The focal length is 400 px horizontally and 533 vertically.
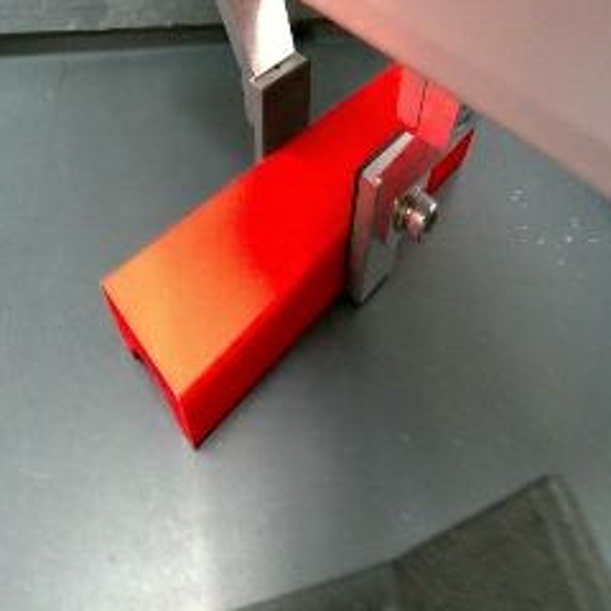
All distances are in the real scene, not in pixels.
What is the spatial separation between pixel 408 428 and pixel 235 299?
0.194 ft

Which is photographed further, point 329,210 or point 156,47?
point 156,47

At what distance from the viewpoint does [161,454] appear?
0.364 feet

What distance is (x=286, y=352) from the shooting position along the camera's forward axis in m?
0.13

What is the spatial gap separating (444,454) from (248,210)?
3.17 inches

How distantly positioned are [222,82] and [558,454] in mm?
184

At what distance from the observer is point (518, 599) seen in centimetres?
7.6

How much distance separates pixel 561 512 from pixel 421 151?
0.07 m

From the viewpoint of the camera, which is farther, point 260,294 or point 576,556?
point 260,294

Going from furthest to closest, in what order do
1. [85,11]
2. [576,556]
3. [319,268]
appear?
[85,11], [319,268], [576,556]

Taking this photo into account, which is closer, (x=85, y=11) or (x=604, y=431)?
(x=604, y=431)

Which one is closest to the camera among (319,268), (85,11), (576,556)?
(576,556)

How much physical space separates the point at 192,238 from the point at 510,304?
112mm

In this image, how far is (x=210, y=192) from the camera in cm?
16.2

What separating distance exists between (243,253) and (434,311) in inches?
2.75

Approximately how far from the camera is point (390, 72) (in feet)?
0.55

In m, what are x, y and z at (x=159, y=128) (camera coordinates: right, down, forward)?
(-0.066, -0.060, 0.179)

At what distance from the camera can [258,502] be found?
0.11 meters

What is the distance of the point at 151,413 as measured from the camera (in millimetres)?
116

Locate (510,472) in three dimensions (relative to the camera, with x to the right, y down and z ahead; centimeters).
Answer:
(6.0, 3.6, 11.6)

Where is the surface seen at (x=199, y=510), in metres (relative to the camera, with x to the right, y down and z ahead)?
(-0.028, 0.041, 0.105)

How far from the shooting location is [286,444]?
0.378 feet

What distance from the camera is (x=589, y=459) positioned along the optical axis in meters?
0.12
